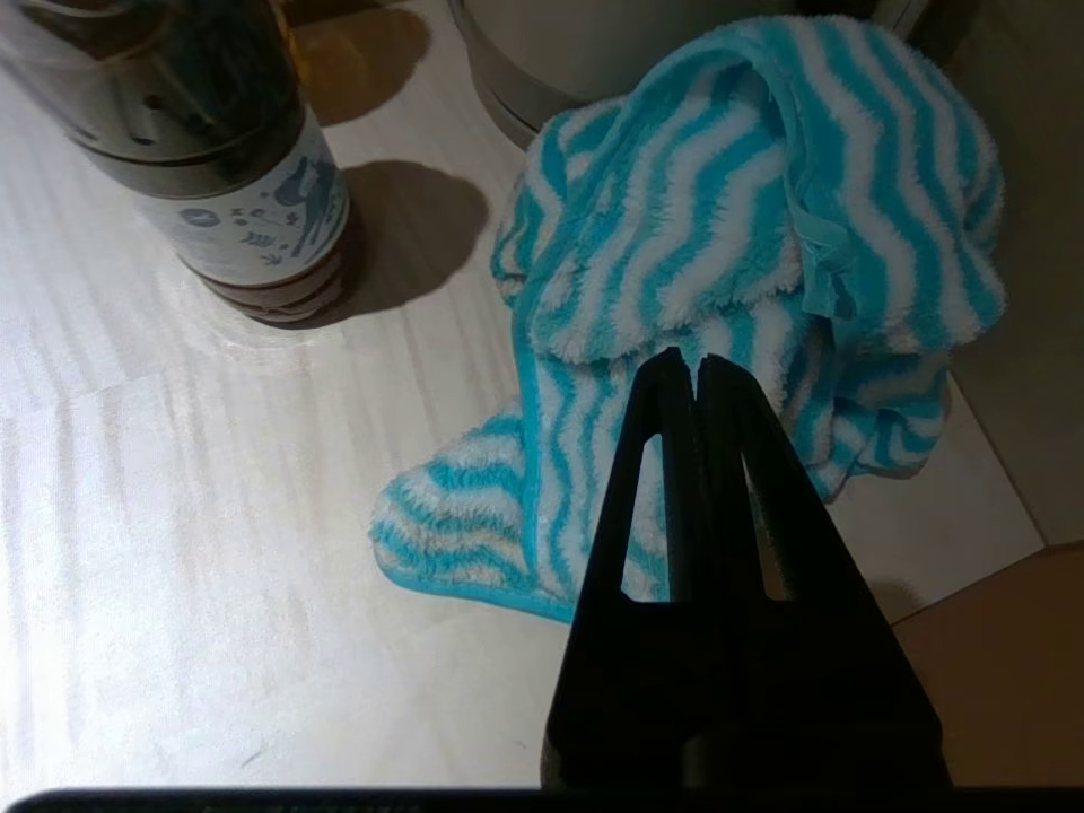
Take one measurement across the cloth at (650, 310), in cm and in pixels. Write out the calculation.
True size ≈ 18.6 cm
Endpoints: (494, 244), (937, 434)
Size in the image = √((937 − 494)² + (434 − 244)²) = 482 px
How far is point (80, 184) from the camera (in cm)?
31.7
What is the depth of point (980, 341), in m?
0.305
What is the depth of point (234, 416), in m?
0.292
